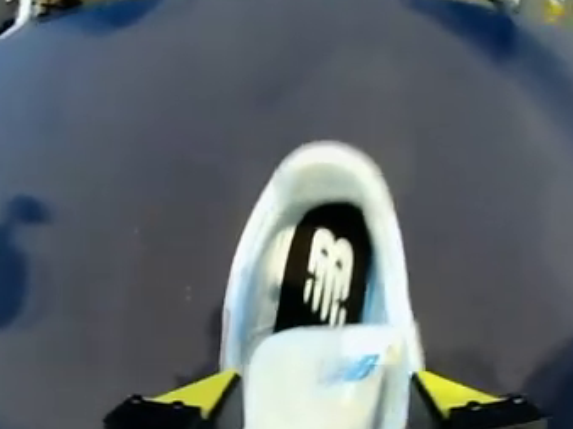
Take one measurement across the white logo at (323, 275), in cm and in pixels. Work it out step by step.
Actual size ≈ 2.4 cm
Edges: (308, 273), (350, 280)
Size in the image = √((350 − 308)² + (280 − 273)²) = 43 px
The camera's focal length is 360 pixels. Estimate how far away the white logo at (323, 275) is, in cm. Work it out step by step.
Distance = focal length × actual size ÷ size in the image = 360 × 2.4 ÷ 43 = 20.1 cm
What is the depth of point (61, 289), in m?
0.24
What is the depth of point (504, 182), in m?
0.29
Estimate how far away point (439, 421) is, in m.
0.08
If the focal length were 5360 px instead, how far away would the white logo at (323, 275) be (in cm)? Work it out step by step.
Distance = focal length × actual size ÷ size in the image = 5360 × 2.4 ÷ 43 = 299.2 cm
